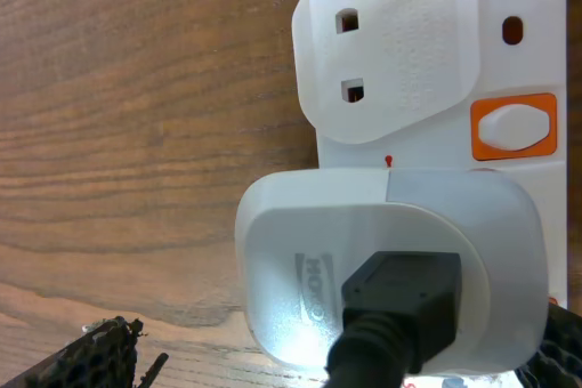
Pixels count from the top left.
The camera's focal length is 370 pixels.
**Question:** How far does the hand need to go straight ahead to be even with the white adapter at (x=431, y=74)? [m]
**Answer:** about 0.026 m

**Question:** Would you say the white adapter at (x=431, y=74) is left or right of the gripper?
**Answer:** right

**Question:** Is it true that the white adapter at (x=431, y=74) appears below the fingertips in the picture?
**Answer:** no

